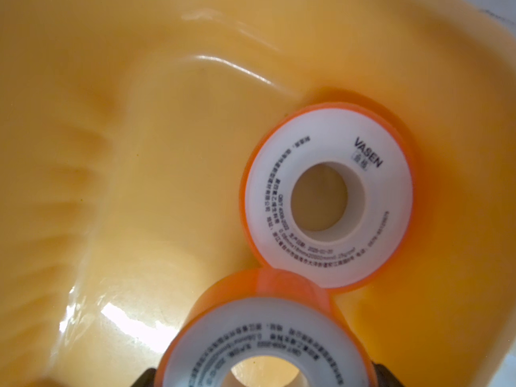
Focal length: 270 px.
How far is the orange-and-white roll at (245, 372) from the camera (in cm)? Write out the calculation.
Physical size ≈ 6.0 cm
Endpoints: (157, 372), (374, 372)
Size in the image = 374 − 157 = 217 px
Depth = focal length × physical size / size in the image = 270 × 6.0 / 217 = 7.5 cm
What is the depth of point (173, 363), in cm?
7.3
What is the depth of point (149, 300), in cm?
14.3
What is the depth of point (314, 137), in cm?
11.1
